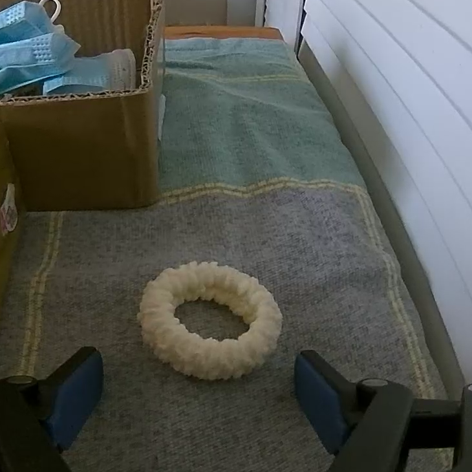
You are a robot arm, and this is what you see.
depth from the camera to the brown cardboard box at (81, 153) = 19.1 centimeters
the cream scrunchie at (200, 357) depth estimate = 15.0 centimeters
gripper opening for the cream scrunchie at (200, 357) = 4.7 centimeters
